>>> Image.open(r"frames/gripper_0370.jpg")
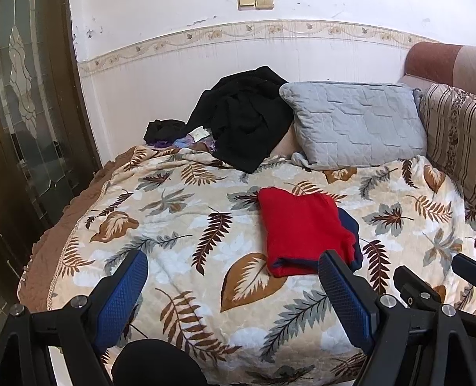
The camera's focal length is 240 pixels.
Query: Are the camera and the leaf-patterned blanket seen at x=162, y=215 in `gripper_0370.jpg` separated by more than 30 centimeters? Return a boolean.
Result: True
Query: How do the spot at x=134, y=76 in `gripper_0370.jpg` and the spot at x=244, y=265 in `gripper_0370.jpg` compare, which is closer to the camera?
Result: The spot at x=244, y=265 in `gripper_0370.jpg`.
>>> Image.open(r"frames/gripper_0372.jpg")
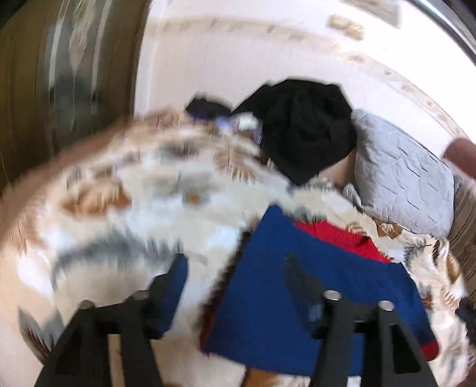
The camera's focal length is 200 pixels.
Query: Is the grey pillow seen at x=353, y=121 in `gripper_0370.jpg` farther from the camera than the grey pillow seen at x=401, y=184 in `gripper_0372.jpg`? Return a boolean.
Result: True
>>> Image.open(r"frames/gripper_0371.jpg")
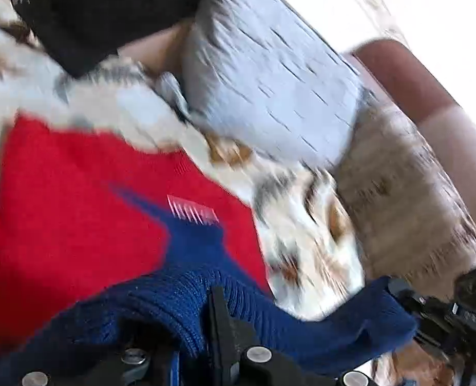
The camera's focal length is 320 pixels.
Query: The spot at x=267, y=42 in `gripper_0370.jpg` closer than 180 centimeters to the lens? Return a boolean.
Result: True
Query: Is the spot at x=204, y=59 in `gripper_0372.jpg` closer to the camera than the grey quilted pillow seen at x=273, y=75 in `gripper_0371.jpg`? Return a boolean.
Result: False
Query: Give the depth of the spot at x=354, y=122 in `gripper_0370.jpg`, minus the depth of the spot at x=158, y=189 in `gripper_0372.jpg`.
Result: 40.9 centimeters.
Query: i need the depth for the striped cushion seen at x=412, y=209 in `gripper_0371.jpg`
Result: 73.9 centimeters.
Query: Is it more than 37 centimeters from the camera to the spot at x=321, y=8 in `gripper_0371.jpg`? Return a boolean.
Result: True
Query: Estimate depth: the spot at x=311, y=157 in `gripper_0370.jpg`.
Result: 77.5 centimeters.
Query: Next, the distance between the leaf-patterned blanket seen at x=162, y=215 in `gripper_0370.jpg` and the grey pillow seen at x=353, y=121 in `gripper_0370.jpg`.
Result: 71.4 centimeters.
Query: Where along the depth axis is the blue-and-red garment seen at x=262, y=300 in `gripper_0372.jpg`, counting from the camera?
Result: 19.6 centimeters.
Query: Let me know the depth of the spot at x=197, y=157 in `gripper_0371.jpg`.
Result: 52.5 centimeters.
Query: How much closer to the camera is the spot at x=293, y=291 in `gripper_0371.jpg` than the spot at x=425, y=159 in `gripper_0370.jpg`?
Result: 18.8 centimeters.
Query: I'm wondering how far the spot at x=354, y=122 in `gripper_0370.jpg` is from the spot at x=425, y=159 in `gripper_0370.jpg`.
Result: 33.0 centimeters.
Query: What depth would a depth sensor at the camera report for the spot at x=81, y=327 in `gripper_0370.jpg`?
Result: 6.1 centimeters.
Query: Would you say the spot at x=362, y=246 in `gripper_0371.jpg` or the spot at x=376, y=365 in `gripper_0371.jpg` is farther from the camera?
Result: The spot at x=362, y=246 in `gripper_0371.jpg`.
